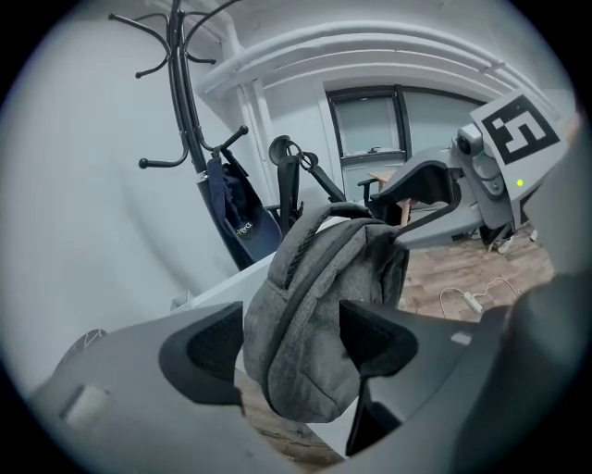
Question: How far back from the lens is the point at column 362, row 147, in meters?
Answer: 1.540 meters.

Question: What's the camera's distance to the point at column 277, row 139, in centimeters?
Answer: 68.7 centimeters.

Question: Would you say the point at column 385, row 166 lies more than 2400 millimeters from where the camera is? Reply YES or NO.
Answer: NO.

